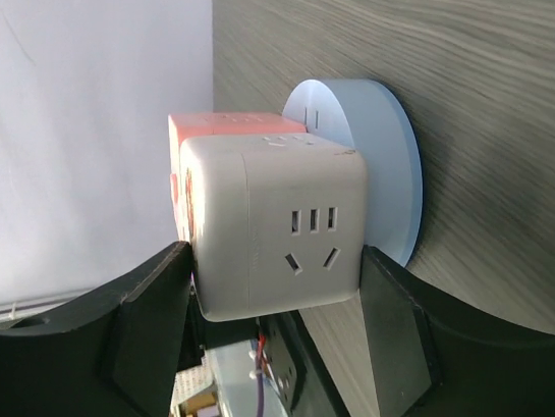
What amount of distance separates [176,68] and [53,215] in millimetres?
285

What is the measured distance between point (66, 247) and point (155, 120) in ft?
0.829

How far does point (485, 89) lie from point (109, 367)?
0.128 m

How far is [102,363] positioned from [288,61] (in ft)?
0.773

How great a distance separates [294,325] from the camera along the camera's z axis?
0.329 metres

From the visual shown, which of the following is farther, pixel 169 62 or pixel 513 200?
pixel 169 62

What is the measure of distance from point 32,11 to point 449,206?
50.0 cm

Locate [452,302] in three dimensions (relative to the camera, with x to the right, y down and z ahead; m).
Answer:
(0.040, 0.022, 0.091)

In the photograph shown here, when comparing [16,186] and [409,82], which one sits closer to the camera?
[409,82]

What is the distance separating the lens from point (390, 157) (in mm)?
150

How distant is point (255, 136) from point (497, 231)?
8.9 cm

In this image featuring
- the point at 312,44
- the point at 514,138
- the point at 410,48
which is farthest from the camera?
the point at 312,44

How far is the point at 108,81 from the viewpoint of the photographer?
0.510 metres

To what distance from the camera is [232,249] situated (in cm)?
12.2

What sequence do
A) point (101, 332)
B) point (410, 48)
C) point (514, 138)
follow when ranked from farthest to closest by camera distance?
1. point (410, 48)
2. point (514, 138)
3. point (101, 332)

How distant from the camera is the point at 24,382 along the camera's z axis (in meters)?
0.055

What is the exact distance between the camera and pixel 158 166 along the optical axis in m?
0.602

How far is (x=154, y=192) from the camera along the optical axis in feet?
2.046

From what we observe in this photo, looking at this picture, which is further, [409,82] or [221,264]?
[409,82]

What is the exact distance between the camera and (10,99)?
48.6 centimetres

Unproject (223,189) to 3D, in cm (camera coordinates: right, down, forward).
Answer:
(-1.6, -0.6, 11.8)

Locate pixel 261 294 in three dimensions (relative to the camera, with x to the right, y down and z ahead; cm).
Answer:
(-0.5, 2.8, 13.0)

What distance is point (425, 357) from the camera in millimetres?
81
